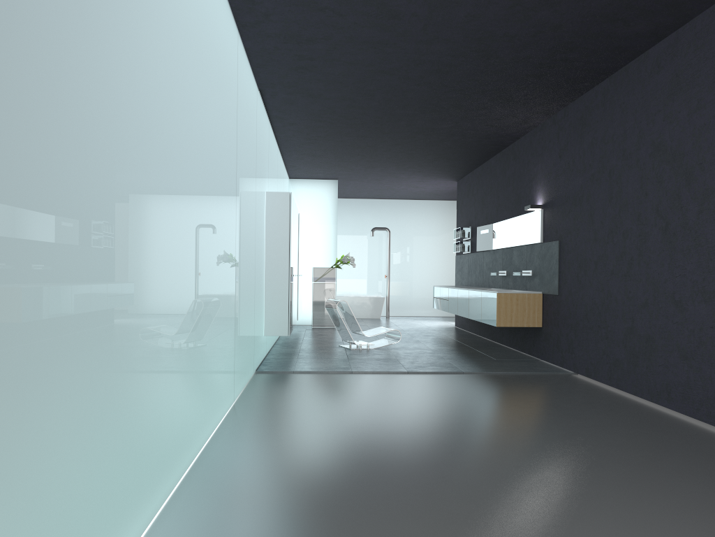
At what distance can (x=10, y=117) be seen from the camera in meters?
1.75

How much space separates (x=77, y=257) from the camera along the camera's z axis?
223 centimetres

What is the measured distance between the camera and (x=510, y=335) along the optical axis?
11.5 meters

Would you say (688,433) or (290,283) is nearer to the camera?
(688,433)

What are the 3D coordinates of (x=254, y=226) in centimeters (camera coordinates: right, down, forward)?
(-134, -72, 803)

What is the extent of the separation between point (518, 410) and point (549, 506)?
2655 millimetres

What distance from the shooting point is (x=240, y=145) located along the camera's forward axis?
259 inches

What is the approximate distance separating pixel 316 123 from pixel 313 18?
4161 mm

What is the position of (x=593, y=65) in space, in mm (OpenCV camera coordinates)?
(2745, -2520, 7211)

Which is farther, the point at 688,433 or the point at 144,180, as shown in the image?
the point at 688,433

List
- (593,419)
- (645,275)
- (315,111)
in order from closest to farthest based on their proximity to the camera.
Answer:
(593,419) → (645,275) → (315,111)

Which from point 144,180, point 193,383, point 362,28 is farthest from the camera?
point 362,28

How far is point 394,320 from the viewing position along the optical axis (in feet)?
59.6

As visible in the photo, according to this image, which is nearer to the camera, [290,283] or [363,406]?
[363,406]

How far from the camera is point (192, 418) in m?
4.28

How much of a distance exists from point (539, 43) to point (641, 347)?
3458 millimetres

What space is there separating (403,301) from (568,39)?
13950 mm

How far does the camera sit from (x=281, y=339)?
12.5 m

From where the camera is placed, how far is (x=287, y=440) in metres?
4.96

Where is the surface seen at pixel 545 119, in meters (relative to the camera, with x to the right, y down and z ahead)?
(2.94, -2.54, 9.69)

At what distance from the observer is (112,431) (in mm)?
2639

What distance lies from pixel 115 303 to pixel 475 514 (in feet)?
7.33

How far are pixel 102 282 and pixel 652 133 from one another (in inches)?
239
